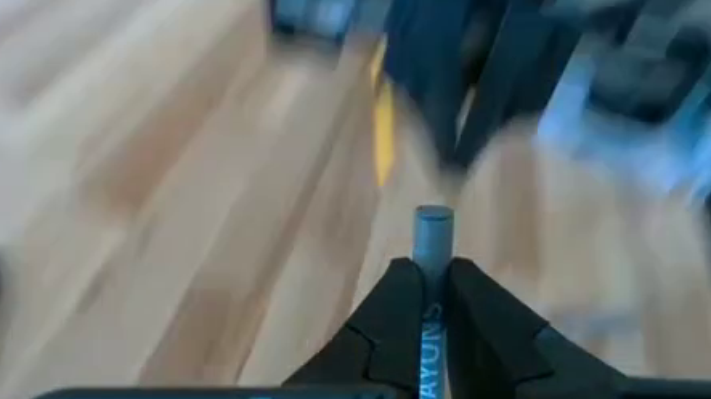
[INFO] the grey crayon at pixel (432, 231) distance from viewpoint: 10.0 centimeters
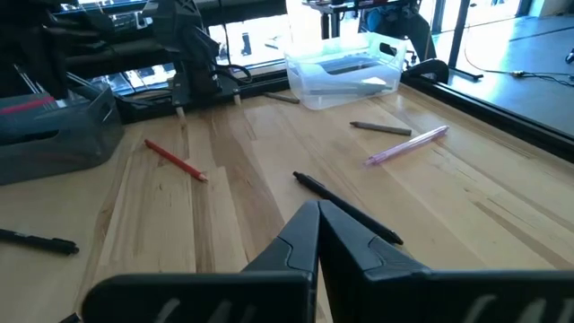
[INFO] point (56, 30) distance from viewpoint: 32.4 centimeters
